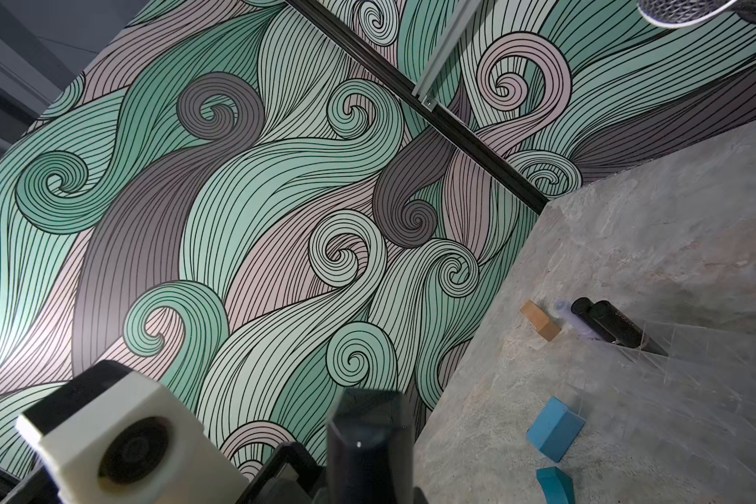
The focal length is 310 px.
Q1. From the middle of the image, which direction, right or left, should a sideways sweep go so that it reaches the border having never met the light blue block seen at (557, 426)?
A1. left

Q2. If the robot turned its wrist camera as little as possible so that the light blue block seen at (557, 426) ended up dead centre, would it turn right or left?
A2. right

